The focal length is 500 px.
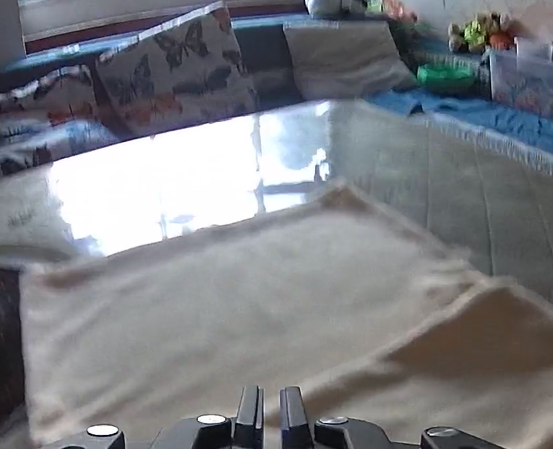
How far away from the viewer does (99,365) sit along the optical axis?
0.254m

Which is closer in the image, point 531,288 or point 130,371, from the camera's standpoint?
point 130,371

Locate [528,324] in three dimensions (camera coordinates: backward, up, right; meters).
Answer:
(-0.244, -0.052, 0.139)

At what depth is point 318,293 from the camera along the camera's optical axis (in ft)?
0.999

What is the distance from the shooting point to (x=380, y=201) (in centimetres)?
43.1

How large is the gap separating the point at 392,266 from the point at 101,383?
7.81 inches

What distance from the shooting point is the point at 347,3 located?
2.366 meters

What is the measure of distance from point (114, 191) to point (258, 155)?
0.162 meters

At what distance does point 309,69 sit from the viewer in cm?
223.1

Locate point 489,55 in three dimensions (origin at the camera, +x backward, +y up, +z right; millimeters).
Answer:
(-1946, 755, 922)

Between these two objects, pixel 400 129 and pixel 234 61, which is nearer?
pixel 400 129

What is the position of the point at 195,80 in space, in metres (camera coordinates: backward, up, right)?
(-1.971, 0.595, -0.329)

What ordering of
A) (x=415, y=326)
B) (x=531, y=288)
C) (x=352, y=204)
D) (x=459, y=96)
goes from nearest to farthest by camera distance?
(x=415, y=326) → (x=531, y=288) → (x=352, y=204) → (x=459, y=96)

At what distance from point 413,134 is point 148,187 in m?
0.331

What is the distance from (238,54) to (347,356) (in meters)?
1.993

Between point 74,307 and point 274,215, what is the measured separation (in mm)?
176

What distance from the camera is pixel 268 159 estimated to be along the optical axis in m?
0.535

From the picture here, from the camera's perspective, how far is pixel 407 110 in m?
1.858

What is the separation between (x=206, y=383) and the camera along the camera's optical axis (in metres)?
0.239

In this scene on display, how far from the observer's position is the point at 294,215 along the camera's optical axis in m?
0.405

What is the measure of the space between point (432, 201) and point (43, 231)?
1.146ft

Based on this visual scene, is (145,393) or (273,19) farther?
(273,19)

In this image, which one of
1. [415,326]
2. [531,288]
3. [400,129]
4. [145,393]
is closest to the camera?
[145,393]
